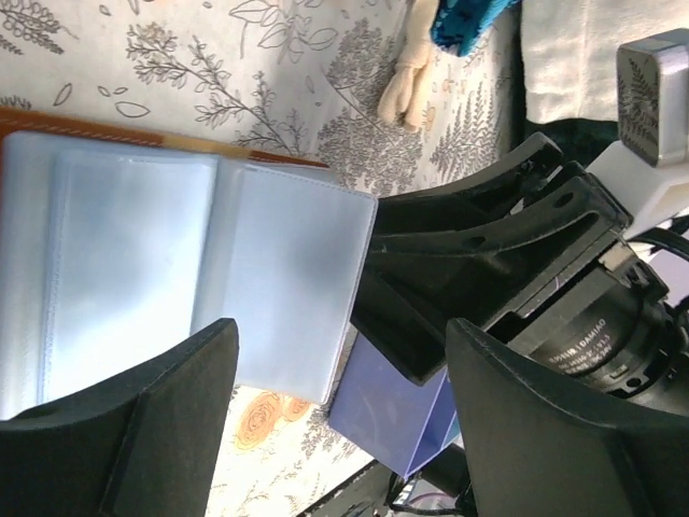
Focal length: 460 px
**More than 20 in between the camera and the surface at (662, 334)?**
no

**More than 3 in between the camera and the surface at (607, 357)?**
yes

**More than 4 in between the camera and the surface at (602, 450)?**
no

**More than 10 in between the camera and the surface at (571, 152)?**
yes

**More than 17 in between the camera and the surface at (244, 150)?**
no

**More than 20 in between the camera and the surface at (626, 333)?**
no

